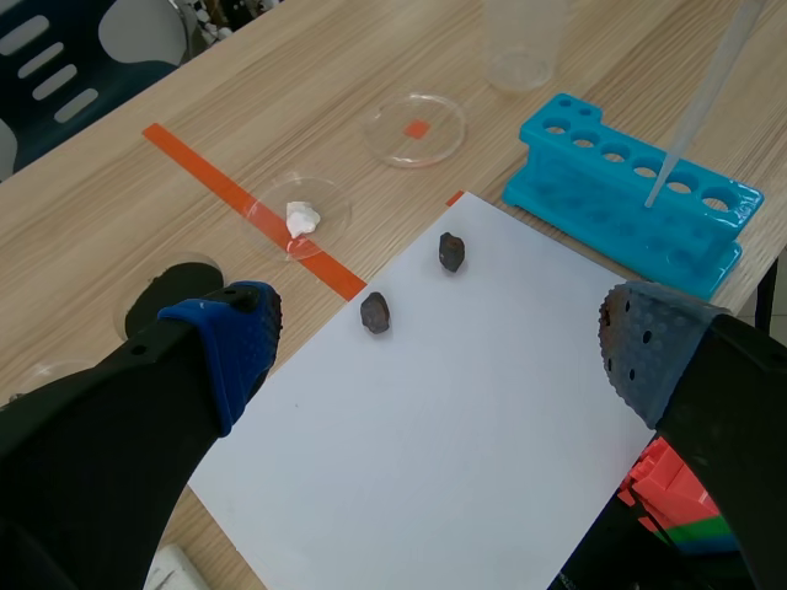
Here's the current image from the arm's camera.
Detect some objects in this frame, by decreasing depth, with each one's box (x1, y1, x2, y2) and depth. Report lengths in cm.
dark blue chair: [0, 0, 176, 172]; 96.6 cm
clear petri dish: [362, 92, 466, 167]; 44.5 cm
red plastic object: [405, 119, 432, 140]; 44.5 cm
clear petri dish: [245, 173, 352, 262]; 41.5 cm
clear plastic cup: [483, 0, 568, 92]; 41.0 cm
white chalk piece: [287, 202, 321, 238]; 39.3 cm
clear petri dish: [113, 252, 226, 340]; 39.2 cm
clear petri dish: [10, 359, 95, 401]; 36.5 cm
dark brown stone: [439, 232, 465, 273]; 34.8 cm
blue test tube rack: [503, 93, 764, 300]; 33.7 cm
dark brown stone: [360, 291, 390, 334]; 33.1 cm
white paper sheet: [191, 194, 652, 590]; 30.2 cm
red plastic object: [619, 439, 719, 529]; 25.8 cm

